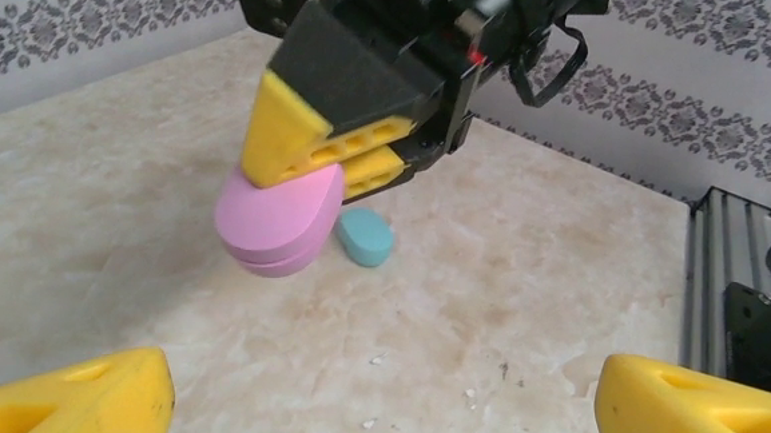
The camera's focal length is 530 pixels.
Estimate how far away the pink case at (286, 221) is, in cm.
19.4
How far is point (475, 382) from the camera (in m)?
0.396
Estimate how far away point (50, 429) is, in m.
0.065
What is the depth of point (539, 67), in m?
0.752
